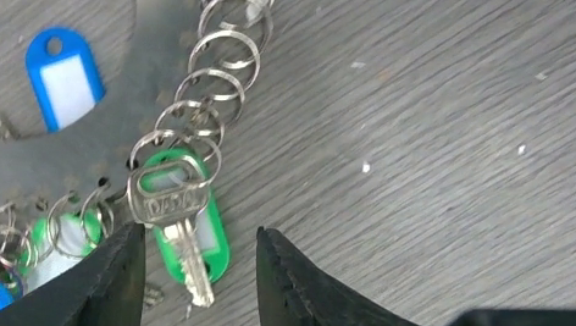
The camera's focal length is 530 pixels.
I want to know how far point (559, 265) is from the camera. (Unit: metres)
0.187 m

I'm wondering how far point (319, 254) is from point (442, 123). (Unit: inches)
2.3 in

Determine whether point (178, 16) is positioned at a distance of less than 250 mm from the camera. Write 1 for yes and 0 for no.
1

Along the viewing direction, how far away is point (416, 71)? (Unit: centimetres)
17.6 cm

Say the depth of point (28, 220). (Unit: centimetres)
17.0 cm

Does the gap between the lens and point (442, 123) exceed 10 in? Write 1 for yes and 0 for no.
0

